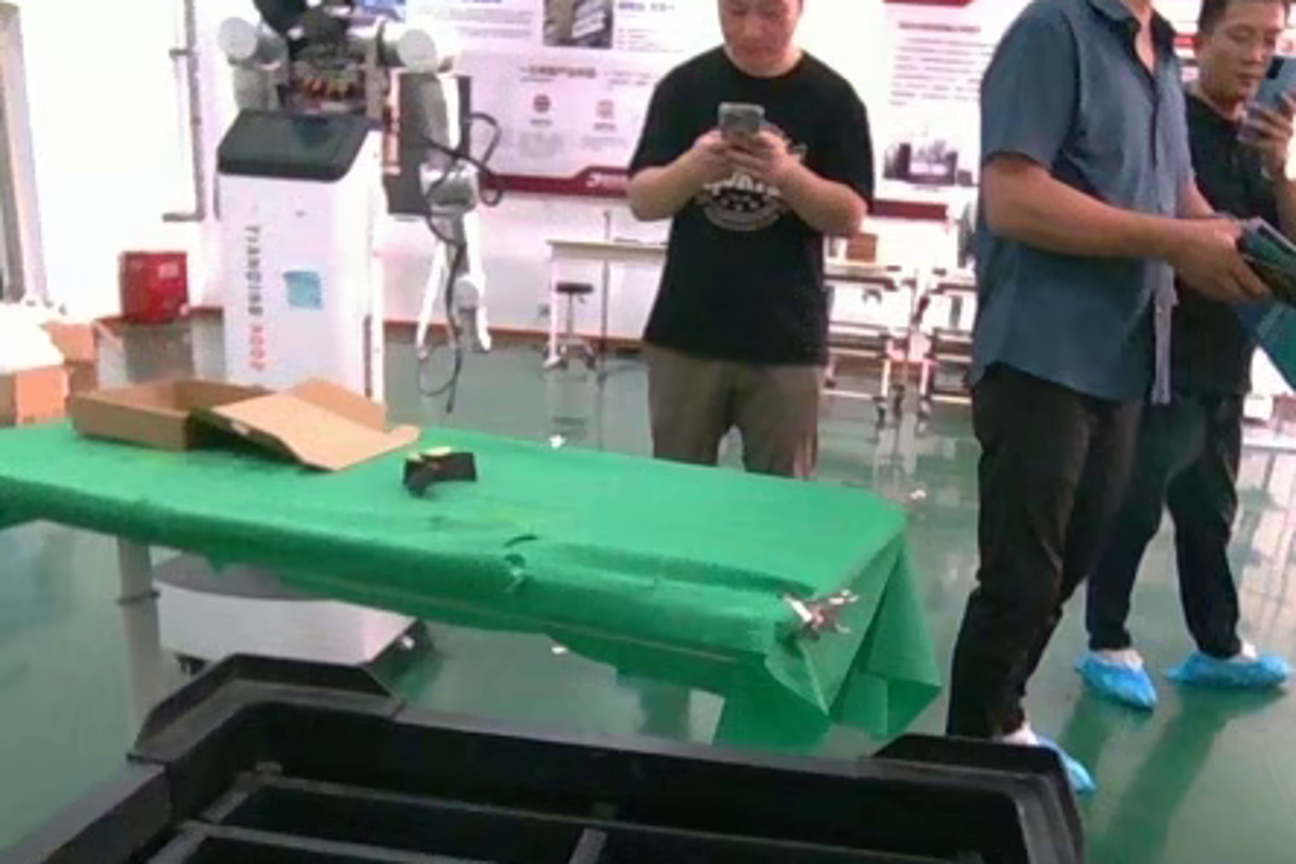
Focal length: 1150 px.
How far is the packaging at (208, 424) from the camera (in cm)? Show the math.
Actual size ≈ 41.8 cm
Edge pixels: (74, 424), (389, 424)
Size in the image = 389 - 74 = 315 px
Distance = focal length * actual size / size in the image = 1150 * 41.8 / 315 = 152.6 cm
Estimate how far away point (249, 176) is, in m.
2.25
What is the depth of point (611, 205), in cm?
726.0
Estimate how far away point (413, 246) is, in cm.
727.6
